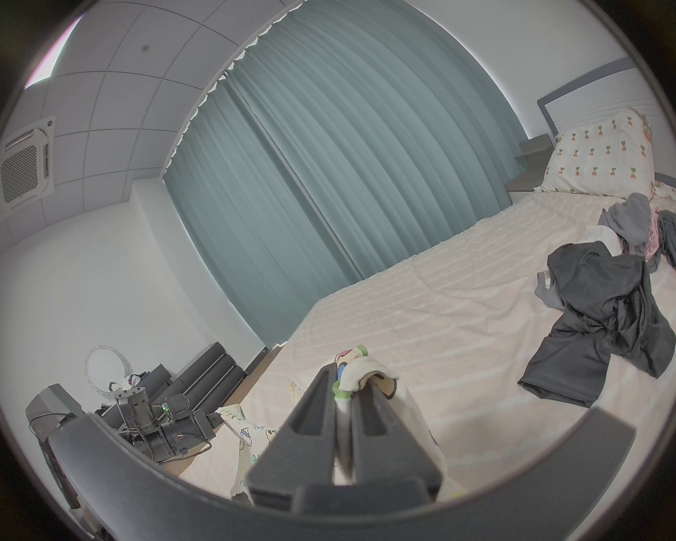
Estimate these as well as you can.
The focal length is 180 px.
Operator: Okay, the spot at pixel (318,278) versus the spot at pixel (450,256): which one's closer to the camera?
Robot: spot at pixel (450,256)
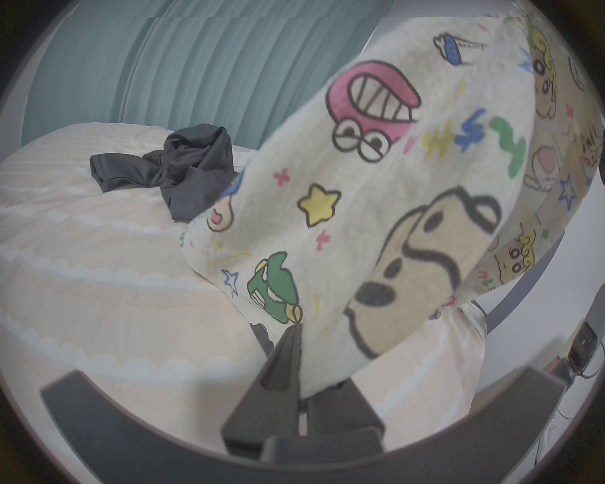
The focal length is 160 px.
Operator: Okay, the spot at pixel (188,188) versus the spot at pixel (254,118): which one's closer to the camera?
Robot: spot at pixel (188,188)
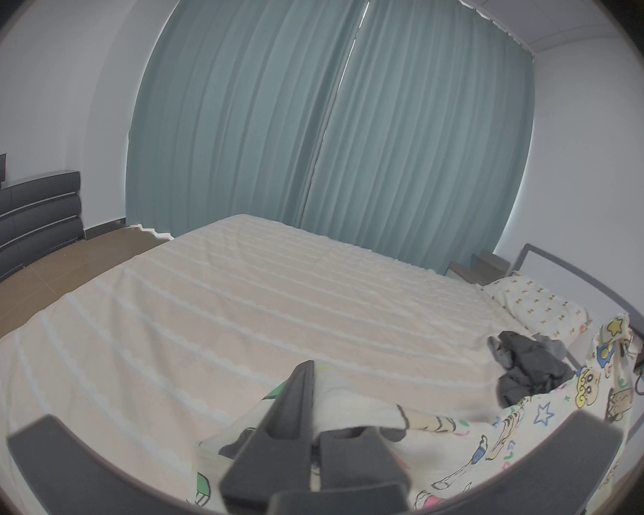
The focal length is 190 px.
Operator: Okay, the spot at pixel (167,354) versus the spot at pixel (452,251): which one's closer to the camera?
Robot: spot at pixel (167,354)
